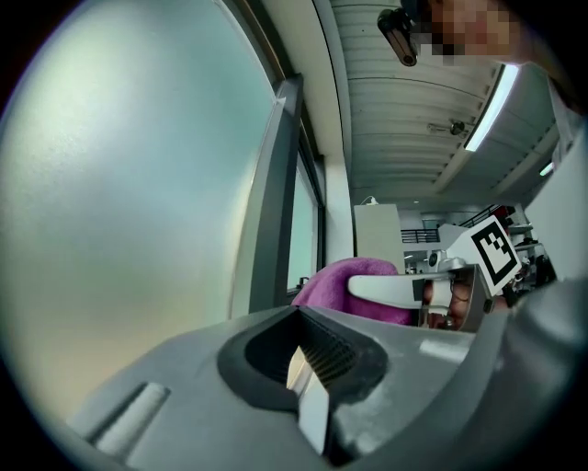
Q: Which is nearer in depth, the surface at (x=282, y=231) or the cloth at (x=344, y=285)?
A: cloth at (x=344, y=285)
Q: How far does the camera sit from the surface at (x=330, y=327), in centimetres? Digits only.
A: 7.2
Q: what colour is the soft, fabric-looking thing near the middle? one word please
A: purple
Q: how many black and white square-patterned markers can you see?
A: there's one.
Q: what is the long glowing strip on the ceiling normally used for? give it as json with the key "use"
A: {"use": "lighting the room"}
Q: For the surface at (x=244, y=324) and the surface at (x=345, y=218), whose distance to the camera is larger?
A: surface at (x=345, y=218)
